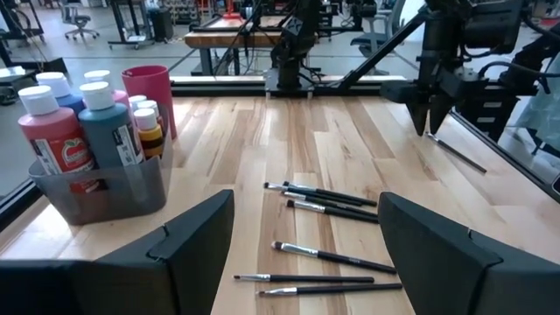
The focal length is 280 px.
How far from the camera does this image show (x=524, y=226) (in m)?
0.351

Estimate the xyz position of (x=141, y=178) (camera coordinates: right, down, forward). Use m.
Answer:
(-0.169, 0.022, 0.340)

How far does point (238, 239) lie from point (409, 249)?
10.89 inches

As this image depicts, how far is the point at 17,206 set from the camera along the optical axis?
0.372 m

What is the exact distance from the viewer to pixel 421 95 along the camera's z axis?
0.505 metres

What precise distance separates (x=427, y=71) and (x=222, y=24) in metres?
1.855

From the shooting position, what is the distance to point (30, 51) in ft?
13.338

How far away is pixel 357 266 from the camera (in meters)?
0.304

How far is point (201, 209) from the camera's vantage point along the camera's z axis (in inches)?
3.41

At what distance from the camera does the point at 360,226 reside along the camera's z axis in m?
0.354

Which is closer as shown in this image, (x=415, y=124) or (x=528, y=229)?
(x=528, y=229)

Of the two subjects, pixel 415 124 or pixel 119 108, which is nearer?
pixel 119 108

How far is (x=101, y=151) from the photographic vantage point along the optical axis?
0.317m

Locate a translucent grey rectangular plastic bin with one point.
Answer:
(104, 189)

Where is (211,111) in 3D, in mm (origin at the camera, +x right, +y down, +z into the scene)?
(-166, -115, 668)

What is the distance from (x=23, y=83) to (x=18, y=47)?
3.863ft

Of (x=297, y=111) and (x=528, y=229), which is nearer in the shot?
(x=528, y=229)

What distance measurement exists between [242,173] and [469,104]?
0.658 metres
